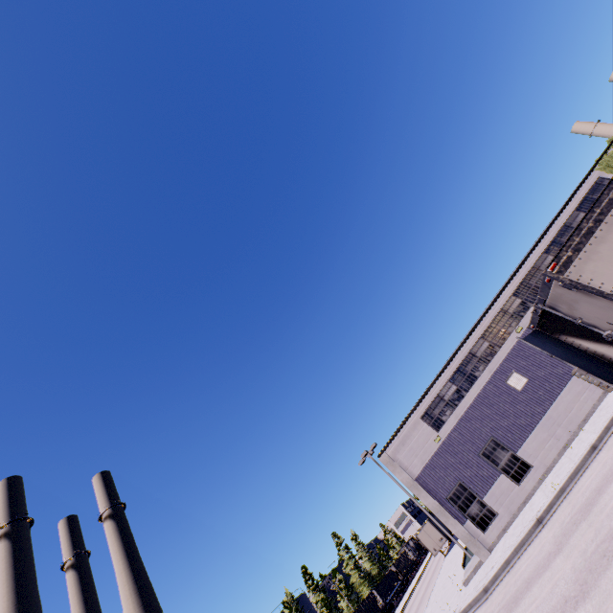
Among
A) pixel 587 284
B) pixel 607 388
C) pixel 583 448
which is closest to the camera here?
pixel 587 284

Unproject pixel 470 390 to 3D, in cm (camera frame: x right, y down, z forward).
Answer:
(1140, 581, 2127)

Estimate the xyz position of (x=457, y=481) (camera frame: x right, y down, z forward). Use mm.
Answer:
(9721, 11264, 19750)

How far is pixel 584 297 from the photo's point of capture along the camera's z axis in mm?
4242

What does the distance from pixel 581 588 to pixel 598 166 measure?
89.2 ft

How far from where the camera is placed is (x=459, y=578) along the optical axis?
835 inches

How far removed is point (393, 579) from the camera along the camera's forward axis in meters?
61.2

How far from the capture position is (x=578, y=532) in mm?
10234

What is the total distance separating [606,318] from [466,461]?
1940 cm

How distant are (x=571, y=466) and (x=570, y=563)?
723 centimetres

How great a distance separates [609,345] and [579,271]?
2.82 meters

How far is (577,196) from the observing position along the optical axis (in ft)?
74.3

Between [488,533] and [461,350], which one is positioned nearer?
[488,533]

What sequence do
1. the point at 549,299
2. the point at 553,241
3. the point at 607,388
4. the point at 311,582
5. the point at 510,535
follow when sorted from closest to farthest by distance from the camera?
the point at 549,299
the point at 510,535
the point at 607,388
the point at 553,241
the point at 311,582

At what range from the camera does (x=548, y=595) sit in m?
9.26

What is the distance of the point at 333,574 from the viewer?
69.4 m

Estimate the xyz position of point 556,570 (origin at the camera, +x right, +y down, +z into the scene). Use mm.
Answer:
(8045, 8508, 9883)

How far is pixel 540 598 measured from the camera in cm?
957

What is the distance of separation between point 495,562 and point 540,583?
6.61 m

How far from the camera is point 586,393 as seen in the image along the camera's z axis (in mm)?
18375

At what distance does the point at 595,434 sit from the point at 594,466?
257 centimetres

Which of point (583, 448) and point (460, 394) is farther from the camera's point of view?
point (460, 394)
